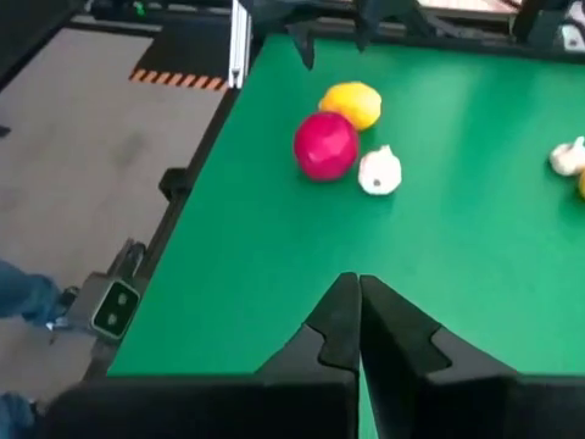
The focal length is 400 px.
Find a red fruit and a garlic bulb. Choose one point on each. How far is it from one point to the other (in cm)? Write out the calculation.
Red fruit: pixel (326, 135), depth ≈ 38.0 cm
Garlic bulb: pixel (569, 157), depth ≈ 39.8 cm
Difference across the image ≈ 24.9 cm
Depth difference = 39.8 − 38.0 = 1.8 cm
Distance = √(difference across the image² + depth difference²) = √(24.9² + 1.8²) = 25.0 cm
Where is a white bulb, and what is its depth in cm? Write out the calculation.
Location: (379, 177)
Edge pixels: (369, 152), (389, 192)
Apparent size = √((389 − 369)² + (192 − 152)²) = 45 px
True size ≈ 4.4 cm
Distance = focal length × true size / apparent size = 400 × 4.4 / 45 = 39.1 cm
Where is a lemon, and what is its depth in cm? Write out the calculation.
Location: (352, 99)
Edge pixels: (328, 90), (379, 115)
Apparent size = √((379 − 328)² + (115 − 90)²) = 57 px
True size ≈ 6.3 cm
Distance = focal length × true size / apparent size = 400 × 6.3 / 57 = 44.2 cm
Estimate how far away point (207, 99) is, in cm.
173.8
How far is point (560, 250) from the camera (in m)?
0.37
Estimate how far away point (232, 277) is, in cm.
37.2
